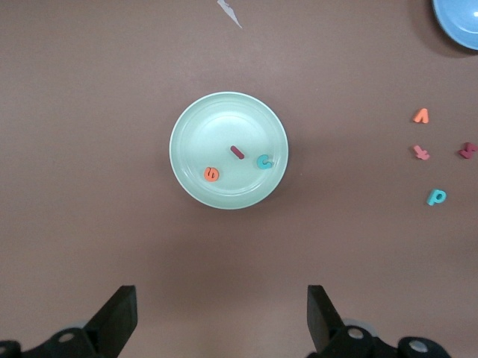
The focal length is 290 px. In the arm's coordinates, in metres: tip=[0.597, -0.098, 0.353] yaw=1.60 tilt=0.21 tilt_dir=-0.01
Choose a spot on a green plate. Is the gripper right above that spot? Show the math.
Green plate: pixel (225, 119)
Spot straight below the gripper: (236, 159)
Error right in the image ≈ -0.018 m
Error up in the image ≈ 0.068 m
Image right, in the arm's axes = (cos(yaw), sin(yaw)) = (cos(1.60), sin(1.60)) = (-0.029, 1.000)
Image up, in the arm's axes = (-sin(yaw), cos(yaw)) = (-1.000, -0.029)
Move = error right * image right + error up * image up = -0.018 * (-0.029, 1.000) + 0.068 * (-1.000, -0.029) = (-0.067, -0.020) m
Target = tip + move = (0.597, -0.098) + (-0.067, -0.020) = (0.530, -0.118) m
Length of the move = sqrt((-0.067)^2 + (-0.020)^2) = 0.070 m
Lined up (within 0.02 m)? 0.070 >= 0.02, so no
